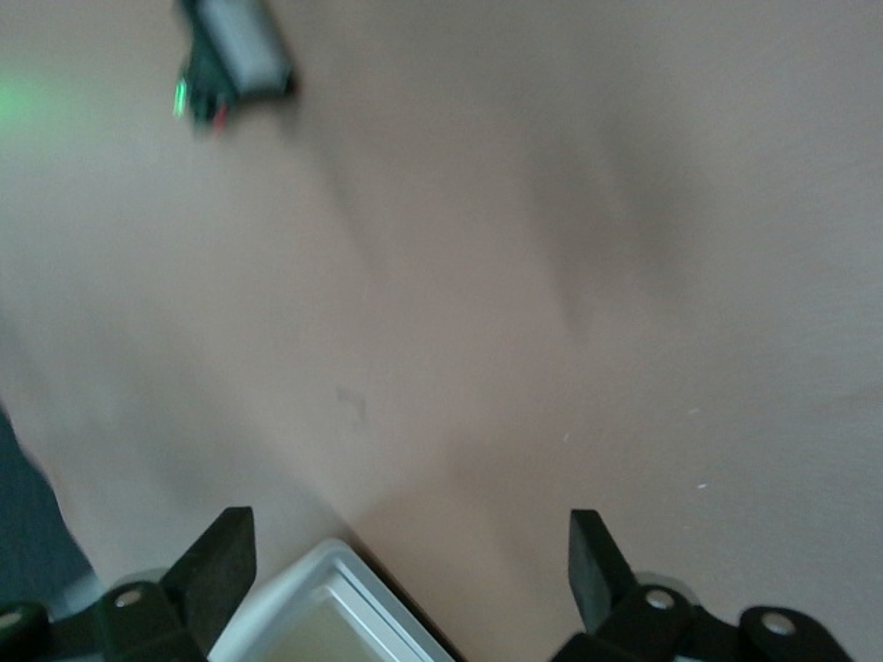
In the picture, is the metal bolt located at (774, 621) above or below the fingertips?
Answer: below
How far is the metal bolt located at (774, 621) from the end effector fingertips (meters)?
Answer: 0.10 m
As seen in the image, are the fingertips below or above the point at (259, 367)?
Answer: below
